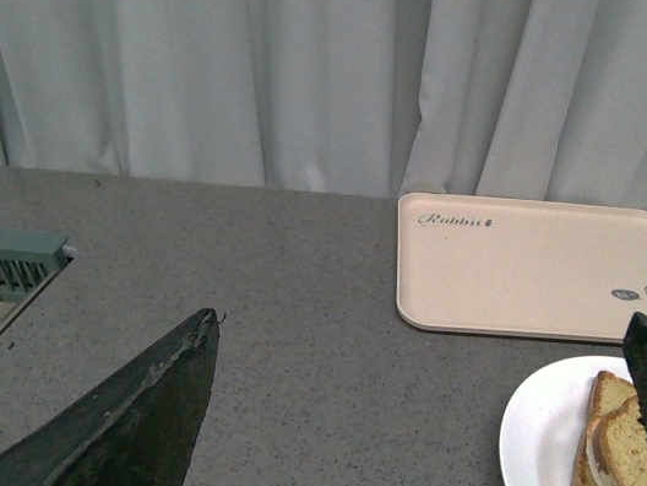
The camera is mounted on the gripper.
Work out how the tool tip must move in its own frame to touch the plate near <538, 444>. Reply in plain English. Move the gripper 11.9 cm right, 25.4 cm down and 16.5 cm forward.
